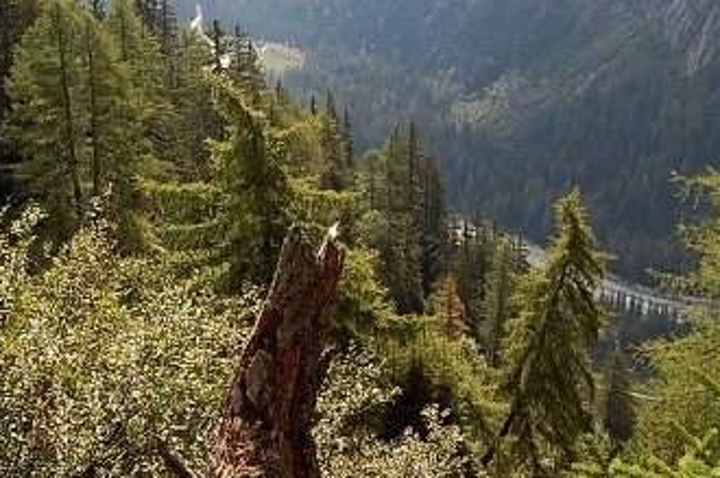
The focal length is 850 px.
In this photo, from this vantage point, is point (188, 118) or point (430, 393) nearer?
point (430, 393)

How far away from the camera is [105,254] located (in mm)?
13932

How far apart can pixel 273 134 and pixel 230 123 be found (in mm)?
970

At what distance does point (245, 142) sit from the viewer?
1805cm

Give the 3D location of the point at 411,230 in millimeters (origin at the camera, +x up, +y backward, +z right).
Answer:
(759, -68053, 3916)

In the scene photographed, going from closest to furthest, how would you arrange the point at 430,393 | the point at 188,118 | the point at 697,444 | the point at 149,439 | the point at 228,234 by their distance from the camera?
1. the point at 697,444
2. the point at 149,439
3. the point at 228,234
4. the point at 430,393
5. the point at 188,118

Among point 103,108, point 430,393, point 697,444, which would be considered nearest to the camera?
point 697,444

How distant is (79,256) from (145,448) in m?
4.49

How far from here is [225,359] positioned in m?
10.5

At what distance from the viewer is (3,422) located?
8.34m

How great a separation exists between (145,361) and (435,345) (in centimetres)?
1463

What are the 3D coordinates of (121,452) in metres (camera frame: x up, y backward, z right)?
(-2.20, -8.79, -2.48)

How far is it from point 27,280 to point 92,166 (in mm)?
23682

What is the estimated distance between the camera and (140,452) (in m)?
8.76

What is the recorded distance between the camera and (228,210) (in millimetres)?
18646

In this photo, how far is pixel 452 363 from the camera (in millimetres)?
23132

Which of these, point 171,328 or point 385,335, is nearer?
point 171,328

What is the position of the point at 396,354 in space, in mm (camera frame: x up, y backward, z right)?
(-2973, -22338, 881)

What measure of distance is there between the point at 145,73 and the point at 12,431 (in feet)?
132

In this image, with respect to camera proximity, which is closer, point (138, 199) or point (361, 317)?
point (361, 317)

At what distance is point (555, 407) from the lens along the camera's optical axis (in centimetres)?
2307

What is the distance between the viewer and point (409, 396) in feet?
75.7

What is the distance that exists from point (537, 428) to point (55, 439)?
1705cm
